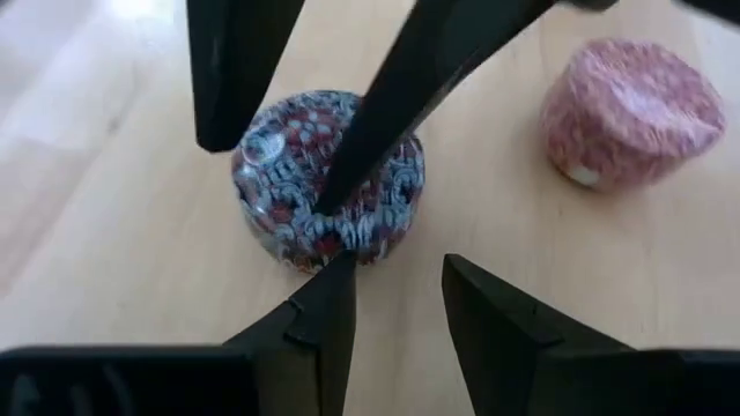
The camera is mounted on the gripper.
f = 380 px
How broad is the pink disc located at (633,117) in m? Format: JSON -> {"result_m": 0.055}
Which is the more distant of the pink disc located at (633,117) and the purple patterned tin? Format: JSON -> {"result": "pink disc"}
Quick check: how far is the purple patterned tin located at (291,139) from the pink disc located at (633,117) in m? Format: JSON -> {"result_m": 0.126}
